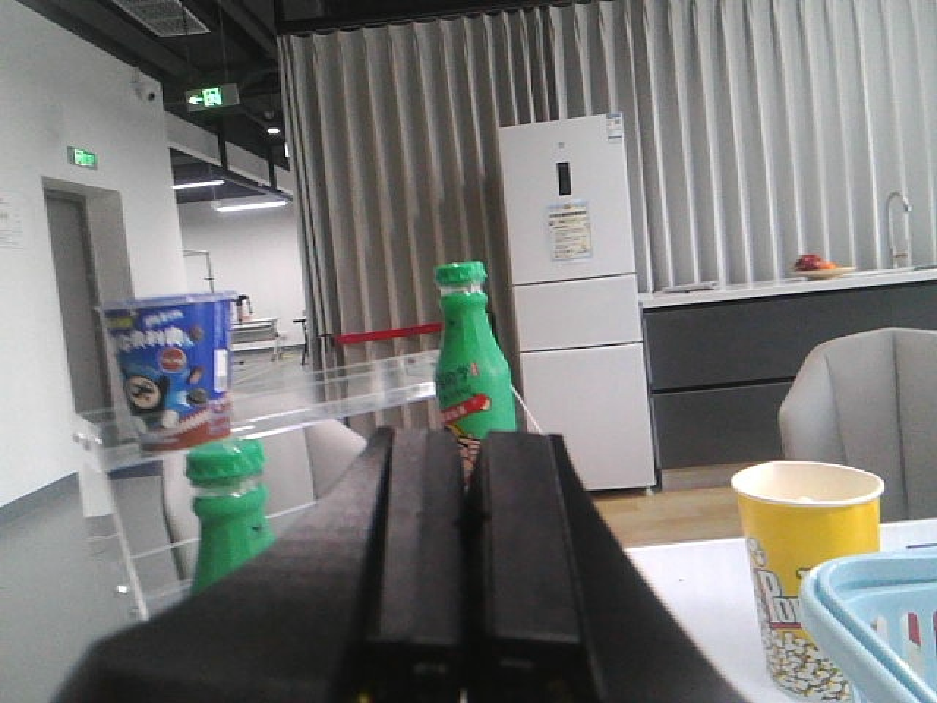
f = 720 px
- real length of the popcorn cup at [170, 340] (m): 0.109
